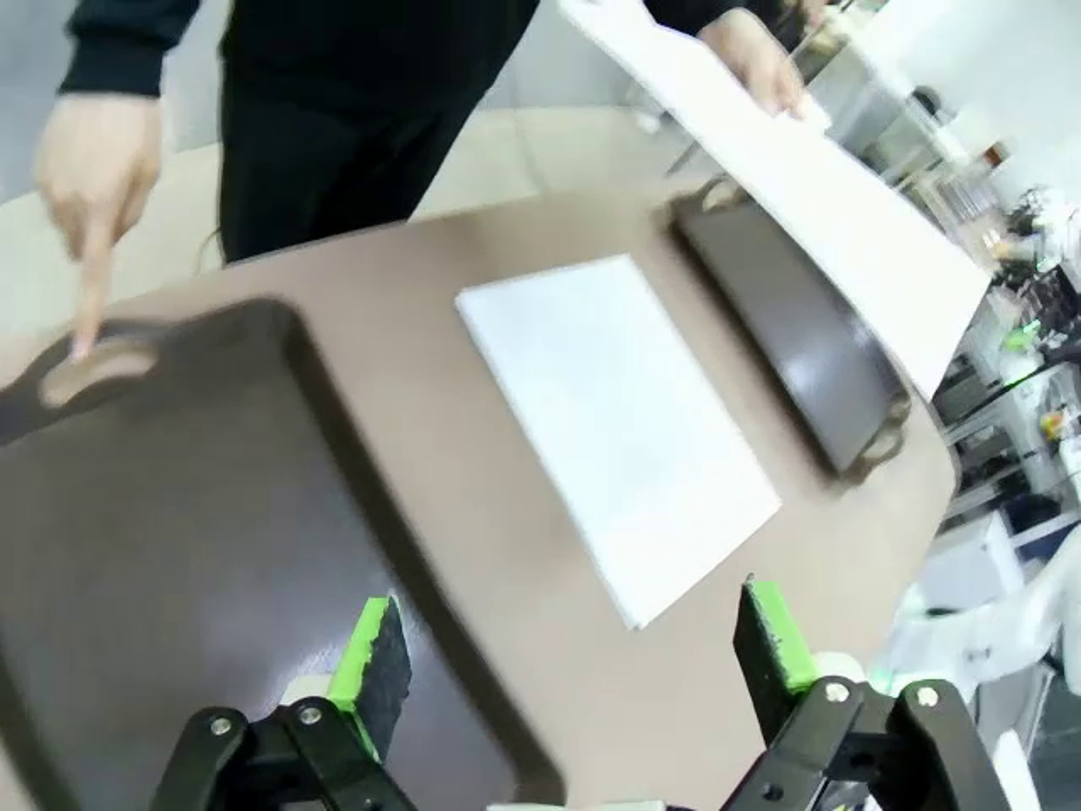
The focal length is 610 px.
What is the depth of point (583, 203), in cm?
62.0
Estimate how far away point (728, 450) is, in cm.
56.5
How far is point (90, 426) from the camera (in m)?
0.307
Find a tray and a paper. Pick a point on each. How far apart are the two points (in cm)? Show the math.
Tray: pixel (205, 527), depth ≈ 32.3 cm
Paper: pixel (662, 485), depth ≈ 50.6 cm
Gap in the image plane ≈ 30.4 cm
Depth gap = 50.6 - 32.3 = 18.3 cm
Total distance = √(gap in the image plane² + depth gap²) = √(30.4² + 18.3²) = 35.5 cm
